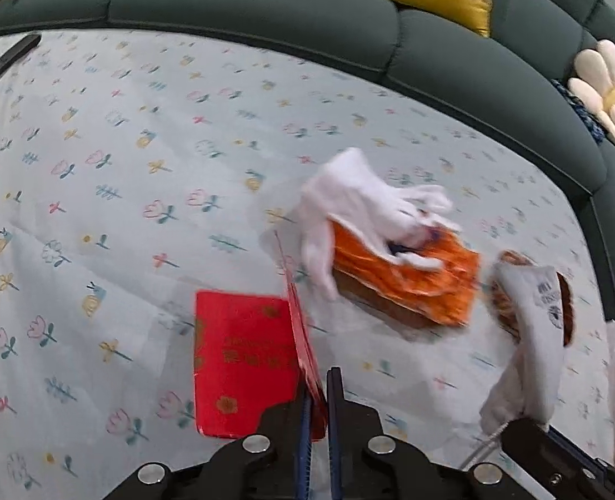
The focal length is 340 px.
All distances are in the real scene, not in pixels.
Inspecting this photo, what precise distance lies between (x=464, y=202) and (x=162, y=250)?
0.850ft

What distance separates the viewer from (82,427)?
13.3 cm

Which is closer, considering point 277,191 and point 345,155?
point 345,155

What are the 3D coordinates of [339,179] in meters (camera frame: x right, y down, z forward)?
(0.018, -0.041, 0.198)

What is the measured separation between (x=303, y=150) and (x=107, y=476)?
26.5 centimetres

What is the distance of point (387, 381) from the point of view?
19.1 cm

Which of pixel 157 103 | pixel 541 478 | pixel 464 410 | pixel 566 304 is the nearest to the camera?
pixel 541 478

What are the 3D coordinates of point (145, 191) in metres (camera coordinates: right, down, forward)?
(-0.112, -0.043, 0.218)

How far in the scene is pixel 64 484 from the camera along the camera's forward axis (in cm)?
11.3

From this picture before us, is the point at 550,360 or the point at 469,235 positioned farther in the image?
the point at 469,235

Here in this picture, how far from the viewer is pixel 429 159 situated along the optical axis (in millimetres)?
313

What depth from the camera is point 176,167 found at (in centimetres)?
23.5

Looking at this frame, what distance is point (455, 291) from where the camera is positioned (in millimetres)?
224

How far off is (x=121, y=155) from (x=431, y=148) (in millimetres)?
286

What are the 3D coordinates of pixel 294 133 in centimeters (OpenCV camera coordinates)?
(-1.2, -10.0, 28.2)

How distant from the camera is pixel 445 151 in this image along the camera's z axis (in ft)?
1.086

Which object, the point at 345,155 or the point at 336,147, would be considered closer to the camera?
the point at 345,155

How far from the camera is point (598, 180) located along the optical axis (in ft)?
2.282

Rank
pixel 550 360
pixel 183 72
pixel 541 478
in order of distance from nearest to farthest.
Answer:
1. pixel 541 478
2. pixel 550 360
3. pixel 183 72

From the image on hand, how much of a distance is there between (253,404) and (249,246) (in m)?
0.106

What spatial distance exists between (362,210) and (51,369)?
20.5 cm

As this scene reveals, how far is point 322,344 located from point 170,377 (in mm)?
89

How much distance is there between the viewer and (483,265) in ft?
0.856
